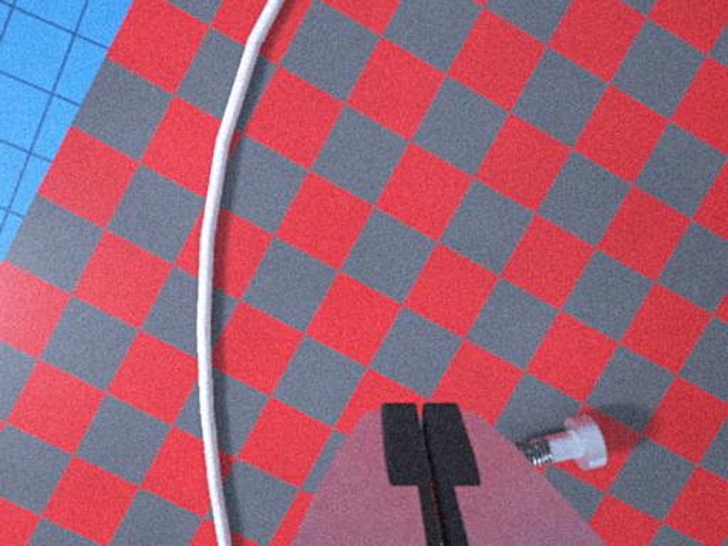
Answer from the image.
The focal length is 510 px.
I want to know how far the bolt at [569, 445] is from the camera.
0.19m
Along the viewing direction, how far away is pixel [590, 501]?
0.20m
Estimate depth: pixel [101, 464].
0.19m
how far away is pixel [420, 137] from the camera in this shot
0.19m
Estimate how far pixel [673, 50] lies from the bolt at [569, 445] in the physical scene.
0.15m
